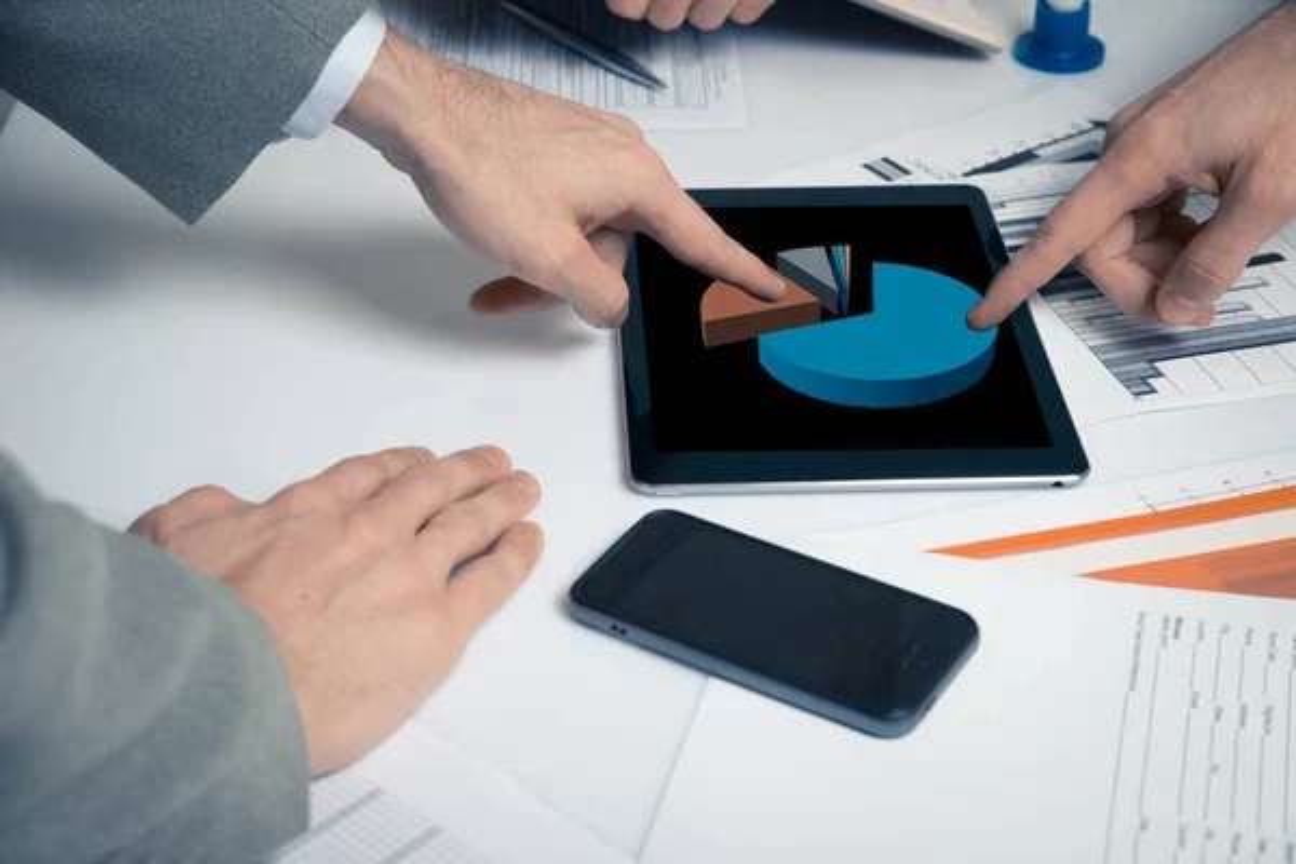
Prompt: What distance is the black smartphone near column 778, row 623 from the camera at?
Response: Roughly 628mm from the viewpoint.

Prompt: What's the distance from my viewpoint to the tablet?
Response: 718mm, roughly.

